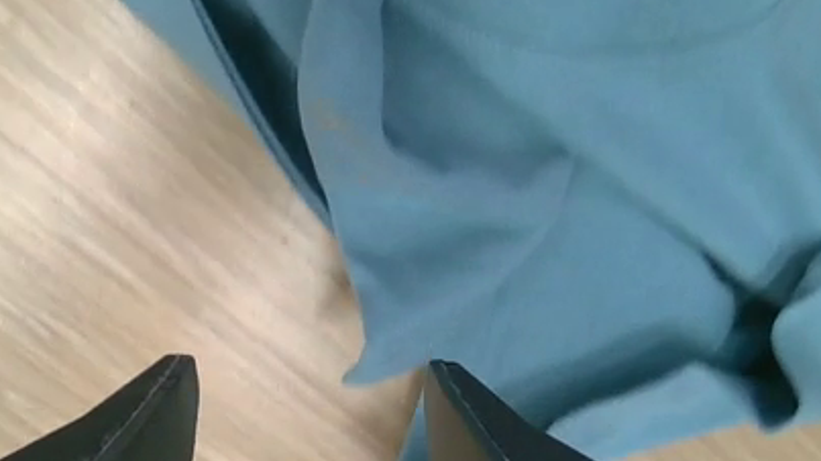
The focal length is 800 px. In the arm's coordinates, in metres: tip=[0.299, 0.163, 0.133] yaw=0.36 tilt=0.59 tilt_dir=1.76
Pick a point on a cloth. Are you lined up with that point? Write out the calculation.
Cloth: at (591, 54)
Where the gripper would land: (272, 226)
Error right in the picture ≈ 0.083 m
Error up in the picture ≈ 0.056 m
Picture right, in the arm's axes = (cos(yaw), sin(yaw)) = (cos(0.36), sin(0.36)) = (0.936, 0.352)
Picture up, in the arm's axes = (-sin(yaw), cos(yaw)) = (-0.352, 0.936)
Move = error right × picture right + error up × picture up = 0.083 × (0.936, 0.352) + 0.056 × (-0.352, 0.936) = (0.058, 0.082) m
New position = tip + move = (0.299, 0.163) + (0.058, 0.082) = (0.357, 0.245) m
Distance to move = √(0.058² + 0.082²) = 0.100 m
Lined up (within 0.02 m)? 0.100 ≥ 0.02, so no
